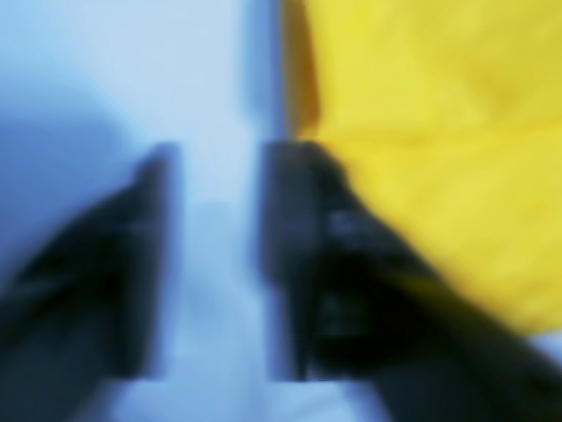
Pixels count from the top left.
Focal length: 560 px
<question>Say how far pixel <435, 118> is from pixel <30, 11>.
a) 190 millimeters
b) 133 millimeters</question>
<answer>b)</answer>
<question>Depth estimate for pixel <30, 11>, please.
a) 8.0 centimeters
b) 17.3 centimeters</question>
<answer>b)</answer>
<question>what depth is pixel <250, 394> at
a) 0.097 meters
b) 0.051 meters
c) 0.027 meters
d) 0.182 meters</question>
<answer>d)</answer>
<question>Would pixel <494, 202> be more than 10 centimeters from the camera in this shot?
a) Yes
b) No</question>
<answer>a)</answer>
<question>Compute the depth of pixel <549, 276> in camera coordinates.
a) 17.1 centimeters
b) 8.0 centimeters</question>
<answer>a)</answer>
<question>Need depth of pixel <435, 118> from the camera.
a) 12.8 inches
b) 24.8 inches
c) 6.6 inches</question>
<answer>c)</answer>
